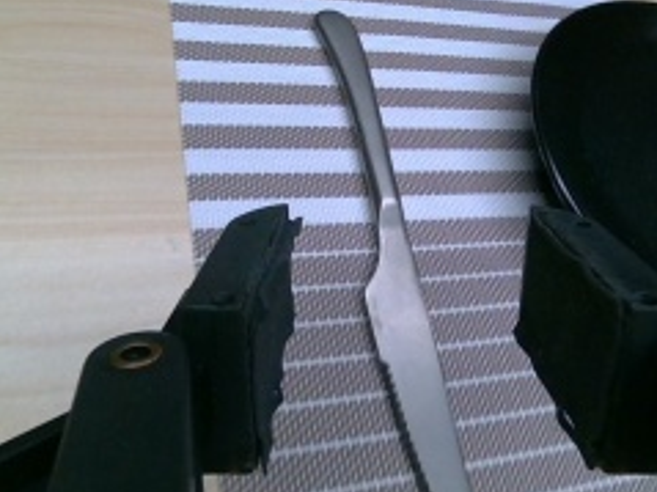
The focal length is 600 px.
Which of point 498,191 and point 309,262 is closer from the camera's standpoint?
point 309,262

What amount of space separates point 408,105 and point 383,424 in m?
0.136

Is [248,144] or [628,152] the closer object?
[248,144]

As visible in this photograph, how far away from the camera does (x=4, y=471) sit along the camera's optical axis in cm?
6.6

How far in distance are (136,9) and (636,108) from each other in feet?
0.755

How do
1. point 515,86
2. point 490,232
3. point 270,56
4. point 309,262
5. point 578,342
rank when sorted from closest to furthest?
point 578,342, point 309,262, point 490,232, point 270,56, point 515,86

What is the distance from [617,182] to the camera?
24.8cm

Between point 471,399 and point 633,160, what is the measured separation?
0.141m

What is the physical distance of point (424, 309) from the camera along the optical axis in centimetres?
20.5

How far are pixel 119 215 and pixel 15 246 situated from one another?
0.104 ft

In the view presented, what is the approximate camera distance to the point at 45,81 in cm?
22.2

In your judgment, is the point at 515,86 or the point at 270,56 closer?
the point at 270,56

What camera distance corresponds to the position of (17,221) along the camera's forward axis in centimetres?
19.3

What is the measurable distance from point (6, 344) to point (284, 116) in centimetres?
12.5

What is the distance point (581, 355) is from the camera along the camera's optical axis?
83 mm

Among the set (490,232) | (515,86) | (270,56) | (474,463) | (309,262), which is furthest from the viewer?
(515,86)

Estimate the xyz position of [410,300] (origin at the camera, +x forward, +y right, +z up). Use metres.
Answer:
(0.205, 0.029, -0.019)

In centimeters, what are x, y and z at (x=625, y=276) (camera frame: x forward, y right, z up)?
(7.8, 4.0, -0.4)

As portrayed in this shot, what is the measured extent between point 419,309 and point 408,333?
0.41 inches

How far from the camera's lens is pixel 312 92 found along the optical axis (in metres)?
0.246

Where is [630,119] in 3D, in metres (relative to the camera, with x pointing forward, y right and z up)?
(0.269, 0.141, 0.059)

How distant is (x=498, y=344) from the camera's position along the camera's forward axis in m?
0.206

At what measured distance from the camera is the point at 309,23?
0.267 meters
